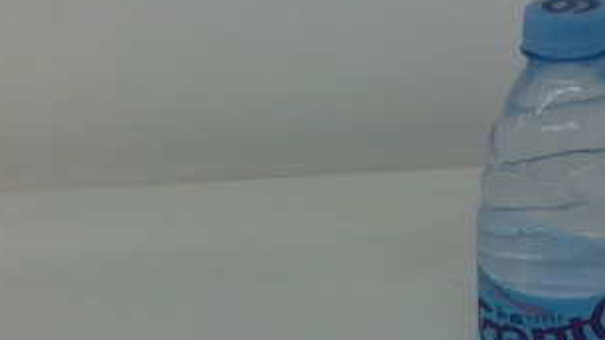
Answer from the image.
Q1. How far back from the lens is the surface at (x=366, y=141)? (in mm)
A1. 660 mm

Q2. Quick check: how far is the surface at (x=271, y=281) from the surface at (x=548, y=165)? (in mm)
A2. 204 mm

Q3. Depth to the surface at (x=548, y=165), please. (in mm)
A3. 327 mm

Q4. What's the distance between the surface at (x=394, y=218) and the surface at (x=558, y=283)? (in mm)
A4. 225 mm

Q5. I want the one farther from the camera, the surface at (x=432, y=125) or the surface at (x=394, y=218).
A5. the surface at (x=432, y=125)

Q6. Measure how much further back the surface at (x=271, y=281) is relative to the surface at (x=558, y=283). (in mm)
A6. 161 mm

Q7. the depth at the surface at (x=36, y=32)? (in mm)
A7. 630 mm

